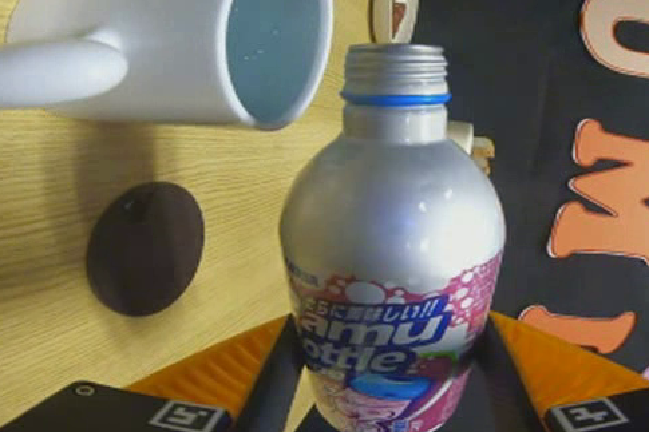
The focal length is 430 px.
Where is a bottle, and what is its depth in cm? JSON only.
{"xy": [394, 211], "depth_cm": 10.1}
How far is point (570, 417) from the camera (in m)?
0.068
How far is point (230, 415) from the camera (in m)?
0.074
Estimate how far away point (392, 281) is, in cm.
10.1
